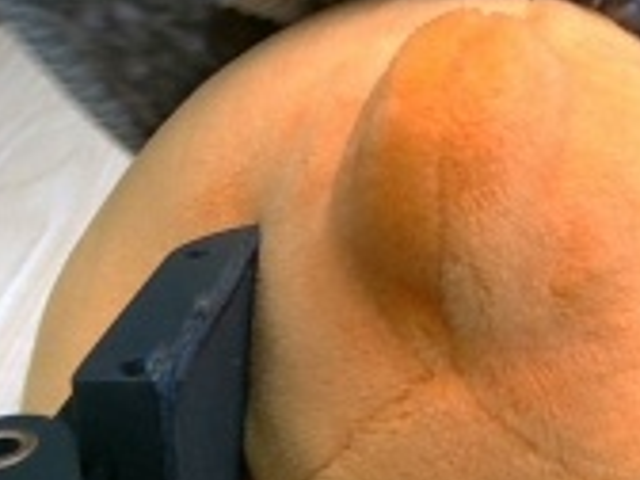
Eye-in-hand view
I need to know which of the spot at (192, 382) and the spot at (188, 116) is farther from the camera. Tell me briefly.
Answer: Looks like the spot at (188, 116).
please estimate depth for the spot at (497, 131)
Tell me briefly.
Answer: 3.0 in from the camera.
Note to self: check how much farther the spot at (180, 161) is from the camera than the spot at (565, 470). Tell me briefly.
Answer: By about 1.1 in.
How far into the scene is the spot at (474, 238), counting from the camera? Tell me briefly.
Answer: I'd estimate 3.0 in.
